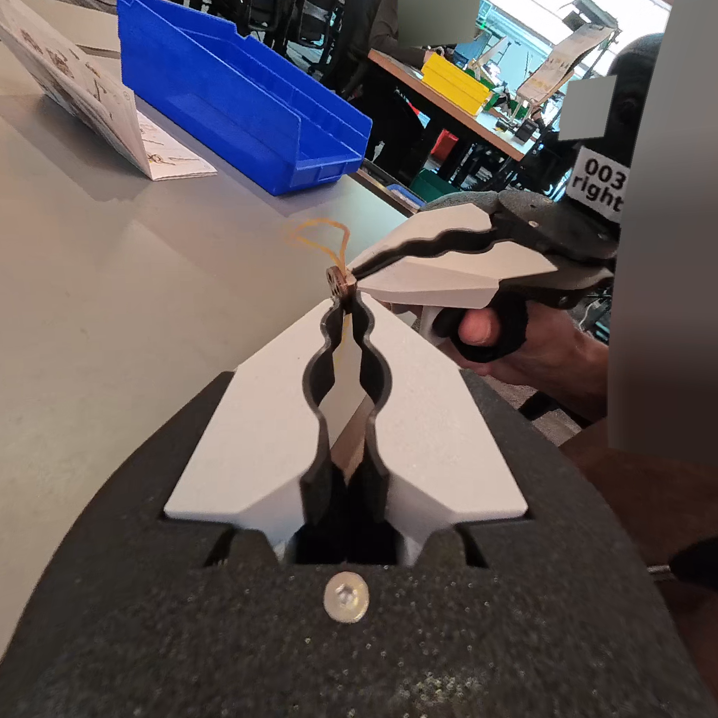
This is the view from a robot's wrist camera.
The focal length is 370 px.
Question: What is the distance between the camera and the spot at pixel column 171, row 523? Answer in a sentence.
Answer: In this image, the depth of the spot at pixel column 171, row 523 is roughly 6.4 centimetres.

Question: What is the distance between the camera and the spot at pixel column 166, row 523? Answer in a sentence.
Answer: In this image, the depth of the spot at pixel column 166, row 523 is roughly 6.4 centimetres.

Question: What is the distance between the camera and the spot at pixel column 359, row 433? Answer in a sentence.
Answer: In this image, the depth of the spot at pixel column 359, row 433 is roughly 28.9 centimetres.

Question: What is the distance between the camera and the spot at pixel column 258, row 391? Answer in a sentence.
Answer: In this image, the depth of the spot at pixel column 258, row 391 is roughly 9.0 centimetres.

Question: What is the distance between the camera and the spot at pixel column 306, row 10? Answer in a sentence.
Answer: In this image, the depth of the spot at pixel column 306, row 10 is roughly 289.0 centimetres.

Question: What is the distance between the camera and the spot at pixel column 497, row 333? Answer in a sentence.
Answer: In this image, the depth of the spot at pixel column 497, row 333 is roughly 19.4 centimetres.

